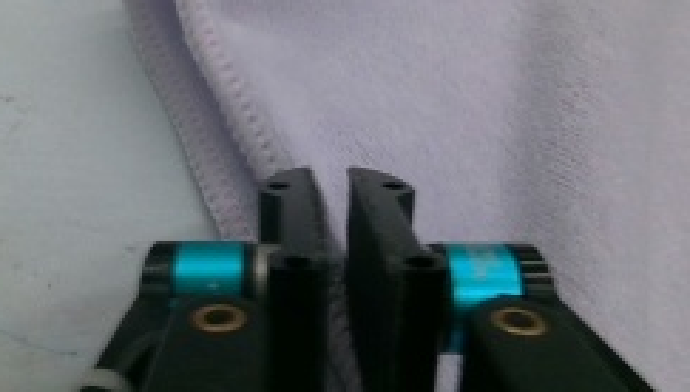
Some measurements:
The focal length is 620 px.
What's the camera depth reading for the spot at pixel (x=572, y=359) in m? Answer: 0.067 m
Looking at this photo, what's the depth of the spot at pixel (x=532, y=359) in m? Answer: 0.067 m
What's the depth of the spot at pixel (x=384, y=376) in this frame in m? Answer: 0.080 m
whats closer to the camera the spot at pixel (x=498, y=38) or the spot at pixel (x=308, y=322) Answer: the spot at pixel (x=308, y=322)
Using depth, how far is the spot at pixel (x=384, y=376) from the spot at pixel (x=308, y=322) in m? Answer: 0.012 m
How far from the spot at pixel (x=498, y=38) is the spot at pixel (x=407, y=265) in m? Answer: 0.101 m
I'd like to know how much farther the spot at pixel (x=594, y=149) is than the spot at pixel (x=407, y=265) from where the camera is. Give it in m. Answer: 0.057 m
